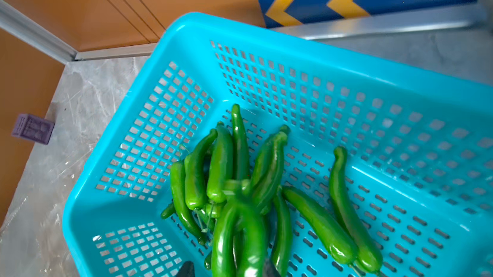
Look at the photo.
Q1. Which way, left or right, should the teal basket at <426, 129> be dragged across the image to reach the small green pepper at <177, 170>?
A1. left

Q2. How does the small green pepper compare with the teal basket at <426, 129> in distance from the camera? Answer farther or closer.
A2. farther

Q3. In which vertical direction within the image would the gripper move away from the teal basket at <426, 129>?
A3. down

